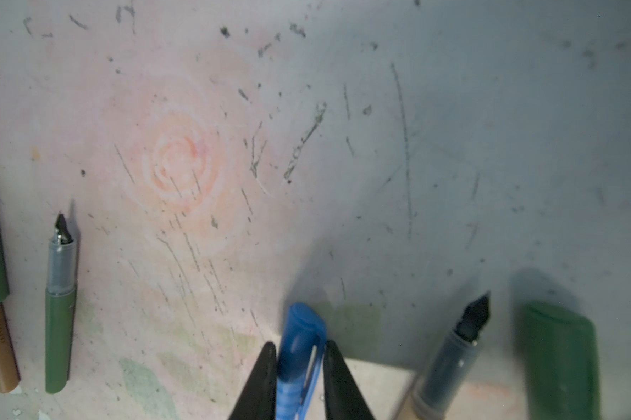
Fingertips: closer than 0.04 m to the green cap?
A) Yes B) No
B) No
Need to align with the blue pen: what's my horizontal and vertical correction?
0.003 m to the right, then 0.009 m up.
